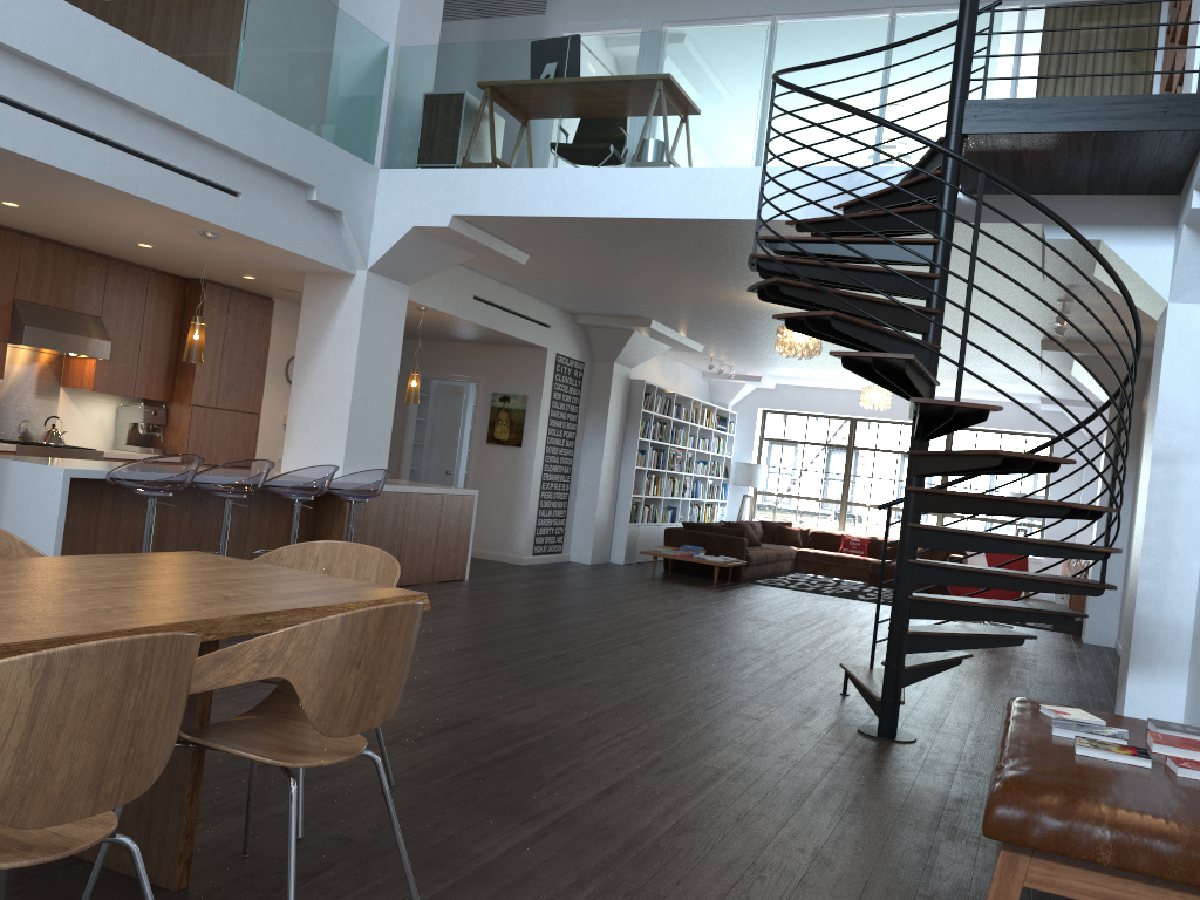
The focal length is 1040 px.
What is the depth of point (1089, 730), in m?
3.712
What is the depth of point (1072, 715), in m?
4.030
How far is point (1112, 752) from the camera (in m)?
3.450
